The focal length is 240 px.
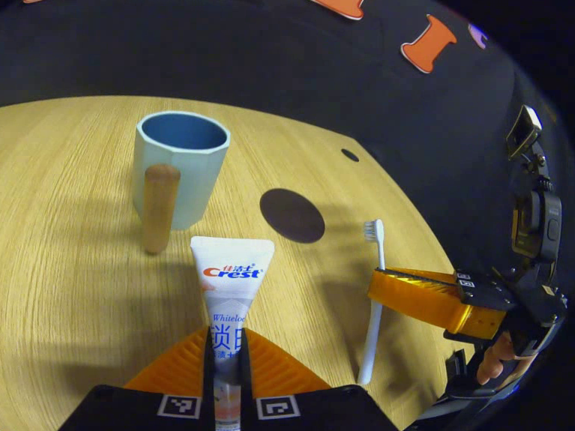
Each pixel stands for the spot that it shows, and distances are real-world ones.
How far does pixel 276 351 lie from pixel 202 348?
4.1 centimetres

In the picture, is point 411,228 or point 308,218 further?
point 411,228

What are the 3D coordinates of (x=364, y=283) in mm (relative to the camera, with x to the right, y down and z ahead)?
(116, 106, 322)

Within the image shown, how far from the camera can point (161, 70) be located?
369 millimetres

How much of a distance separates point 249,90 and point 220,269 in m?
0.502

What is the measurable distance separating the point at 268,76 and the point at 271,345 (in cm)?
55.0

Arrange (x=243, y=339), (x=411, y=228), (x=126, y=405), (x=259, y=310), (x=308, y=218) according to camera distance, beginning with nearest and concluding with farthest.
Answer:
(x=126, y=405)
(x=243, y=339)
(x=259, y=310)
(x=308, y=218)
(x=411, y=228)

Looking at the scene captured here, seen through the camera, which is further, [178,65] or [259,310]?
[178,65]

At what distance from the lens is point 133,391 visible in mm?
51

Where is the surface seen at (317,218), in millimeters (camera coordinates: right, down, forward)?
(46, 5, 361)

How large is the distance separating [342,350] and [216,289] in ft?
0.644

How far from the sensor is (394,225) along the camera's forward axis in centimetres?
51.6

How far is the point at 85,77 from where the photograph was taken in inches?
11.16

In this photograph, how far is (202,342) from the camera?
0.111 m

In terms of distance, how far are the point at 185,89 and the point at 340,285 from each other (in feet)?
1.719

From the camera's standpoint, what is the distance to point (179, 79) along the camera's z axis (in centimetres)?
40.6

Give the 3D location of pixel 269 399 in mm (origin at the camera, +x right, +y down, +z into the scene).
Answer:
(0, 77, 65)

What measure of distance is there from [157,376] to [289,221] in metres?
0.268

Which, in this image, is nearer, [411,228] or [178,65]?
[178,65]

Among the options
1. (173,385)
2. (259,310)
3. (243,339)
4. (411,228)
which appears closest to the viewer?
(173,385)

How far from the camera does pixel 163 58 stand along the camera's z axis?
0.349 metres

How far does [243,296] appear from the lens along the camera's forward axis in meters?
0.128

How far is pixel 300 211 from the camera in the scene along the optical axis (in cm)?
34.9
